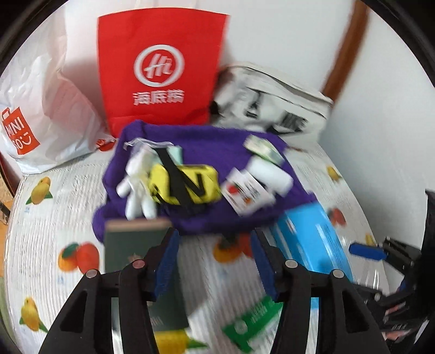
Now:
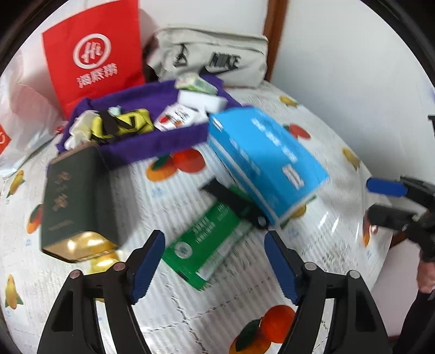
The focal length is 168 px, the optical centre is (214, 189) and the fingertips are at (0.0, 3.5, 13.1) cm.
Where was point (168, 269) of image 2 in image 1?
[226, 340]
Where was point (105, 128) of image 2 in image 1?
[172, 189]
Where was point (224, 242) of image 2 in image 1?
[270, 322]
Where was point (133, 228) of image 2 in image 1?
[199, 305]
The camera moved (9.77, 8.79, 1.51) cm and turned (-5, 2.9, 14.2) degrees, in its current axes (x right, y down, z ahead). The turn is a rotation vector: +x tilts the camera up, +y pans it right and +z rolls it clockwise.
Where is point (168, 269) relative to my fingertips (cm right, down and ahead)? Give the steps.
In image 1: (226, 340)
Lens distortion: too large to triangulate
Estimated depth ≈ 15.0 cm
Right of the camera ≈ -4.7 cm
Down from the camera ≈ 8.0 cm
Offset = (right, down, depth) - fingertips = (-4.7, 8.0, 15.0) - (0.0, 3.5, 13.1) = (-4.7, 4.5, 1.9) cm
Would the fingertips close on that exact spot? no
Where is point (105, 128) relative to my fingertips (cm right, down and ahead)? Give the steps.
In image 1: (172, 189)
Lens distortion: too large to triangulate
Estimated depth ≈ 20.3 cm
Right of the camera ≈ -16.6 cm
Down from the camera ≈ -9.2 cm
Offset = (right, down, depth) - fingertips = (-16.6, -9.2, 20.3) - (0.0, 3.5, 13.1) = (-16.6, -12.7, 7.2) cm
Would the fingertips close on that exact spot? no
